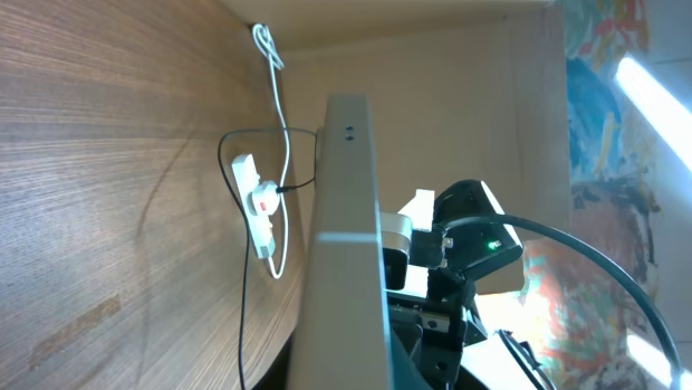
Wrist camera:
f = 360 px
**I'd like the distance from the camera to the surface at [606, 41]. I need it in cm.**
about 238.6 cm

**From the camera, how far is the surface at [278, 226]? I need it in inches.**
about 33.3 in

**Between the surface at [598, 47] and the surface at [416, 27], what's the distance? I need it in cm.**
about 217.2 cm

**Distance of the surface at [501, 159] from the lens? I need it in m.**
about 1.021 m

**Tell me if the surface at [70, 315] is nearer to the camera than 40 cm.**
yes

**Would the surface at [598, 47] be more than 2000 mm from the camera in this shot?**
yes

